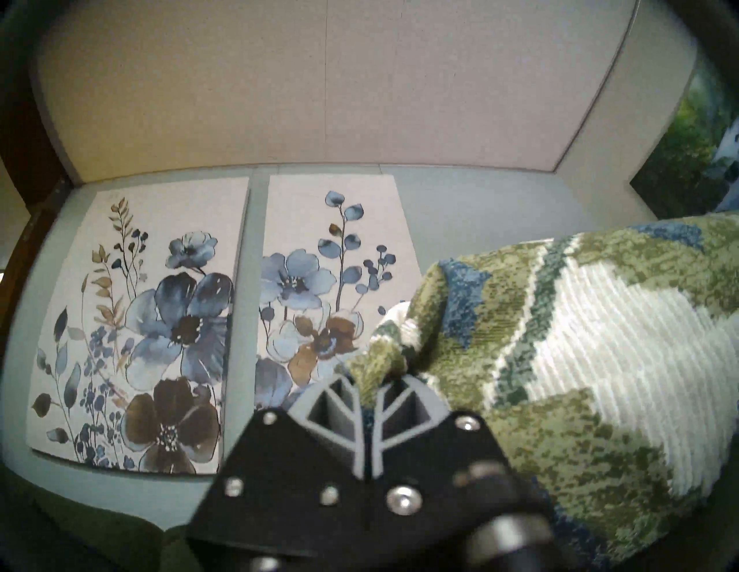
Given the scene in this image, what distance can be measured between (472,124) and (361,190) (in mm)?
739

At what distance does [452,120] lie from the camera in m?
1.40

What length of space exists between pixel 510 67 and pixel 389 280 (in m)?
1.22

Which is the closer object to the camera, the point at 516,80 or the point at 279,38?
the point at 279,38

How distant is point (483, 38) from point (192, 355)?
1.73m

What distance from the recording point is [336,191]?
1.29 m

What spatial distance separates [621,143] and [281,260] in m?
1.83

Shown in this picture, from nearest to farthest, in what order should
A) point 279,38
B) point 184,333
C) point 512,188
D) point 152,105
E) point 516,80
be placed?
1. point 184,333
2. point 279,38
3. point 152,105
4. point 516,80
5. point 512,188

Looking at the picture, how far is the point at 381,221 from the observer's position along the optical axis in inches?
48.22

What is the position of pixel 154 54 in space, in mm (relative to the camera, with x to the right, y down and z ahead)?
(-898, -978, 879)

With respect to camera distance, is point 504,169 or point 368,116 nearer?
point 368,116

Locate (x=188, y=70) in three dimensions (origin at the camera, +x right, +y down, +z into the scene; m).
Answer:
(-0.774, -0.931, 0.990)

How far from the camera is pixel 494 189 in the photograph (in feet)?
5.02

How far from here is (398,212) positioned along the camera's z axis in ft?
4.16

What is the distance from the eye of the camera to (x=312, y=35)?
0.99m

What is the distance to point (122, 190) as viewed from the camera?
3.851 feet

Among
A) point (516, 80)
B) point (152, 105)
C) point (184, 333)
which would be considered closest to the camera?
point (184, 333)

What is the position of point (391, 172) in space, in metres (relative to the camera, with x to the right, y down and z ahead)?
(0.128, -0.622, 1.492)

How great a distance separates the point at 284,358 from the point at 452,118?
141.7cm

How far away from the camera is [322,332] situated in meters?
0.93

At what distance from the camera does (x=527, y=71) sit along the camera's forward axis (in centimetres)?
118.7

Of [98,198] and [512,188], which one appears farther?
[512,188]

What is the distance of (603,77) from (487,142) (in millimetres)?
781
